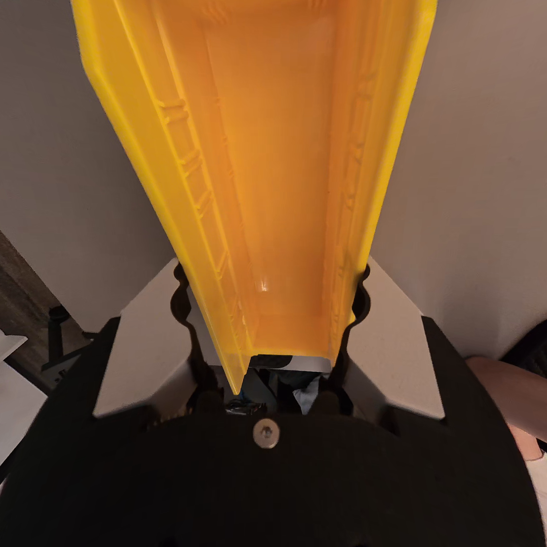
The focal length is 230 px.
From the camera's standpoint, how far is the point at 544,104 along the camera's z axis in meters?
0.212

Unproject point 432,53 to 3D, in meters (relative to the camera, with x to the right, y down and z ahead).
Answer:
(0.139, -0.193, 0.200)

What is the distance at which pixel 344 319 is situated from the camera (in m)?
0.153

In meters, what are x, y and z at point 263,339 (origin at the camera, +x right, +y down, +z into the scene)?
(-0.013, 0.080, 0.278)

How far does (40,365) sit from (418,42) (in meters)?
3.201

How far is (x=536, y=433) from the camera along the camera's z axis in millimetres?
309

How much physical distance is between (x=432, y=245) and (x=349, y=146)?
0.249 meters

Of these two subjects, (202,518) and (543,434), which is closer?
(202,518)

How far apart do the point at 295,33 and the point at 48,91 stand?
278 mm

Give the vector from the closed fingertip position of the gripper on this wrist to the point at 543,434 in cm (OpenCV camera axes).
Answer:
(35.5, 22.6, 14.8)

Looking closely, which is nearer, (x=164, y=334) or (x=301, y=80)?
(x=164, y=334)

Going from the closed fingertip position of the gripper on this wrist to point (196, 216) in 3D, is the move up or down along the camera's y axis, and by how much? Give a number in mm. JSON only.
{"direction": "up", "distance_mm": 19}

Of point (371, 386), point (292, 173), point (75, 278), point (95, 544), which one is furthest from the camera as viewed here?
point (75, 278)

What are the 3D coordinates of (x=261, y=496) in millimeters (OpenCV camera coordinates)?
(-2, 41, 42)

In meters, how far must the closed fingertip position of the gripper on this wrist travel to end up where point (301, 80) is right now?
0.117

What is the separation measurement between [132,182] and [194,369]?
31.0cm

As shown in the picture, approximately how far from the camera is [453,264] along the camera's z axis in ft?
1.043

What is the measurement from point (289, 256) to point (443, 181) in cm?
19.6

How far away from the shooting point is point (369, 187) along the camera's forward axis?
0.333ft

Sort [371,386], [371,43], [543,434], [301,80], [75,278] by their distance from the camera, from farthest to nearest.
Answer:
1. [75,278]
2. [543,434]
3. [301,80]
4. [371,43]
5. [371,386]

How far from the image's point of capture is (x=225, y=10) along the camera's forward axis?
13.3 centimetres

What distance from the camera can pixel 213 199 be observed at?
0.159m

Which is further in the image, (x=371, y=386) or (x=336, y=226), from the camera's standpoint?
(x=336, y=226)

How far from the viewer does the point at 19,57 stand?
0.754ft

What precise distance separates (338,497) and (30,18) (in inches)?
15.82

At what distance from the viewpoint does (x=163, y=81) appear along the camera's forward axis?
10.8 cm

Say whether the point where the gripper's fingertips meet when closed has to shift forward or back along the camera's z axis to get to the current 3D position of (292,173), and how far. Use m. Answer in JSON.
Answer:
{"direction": "forward", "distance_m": 0.041}
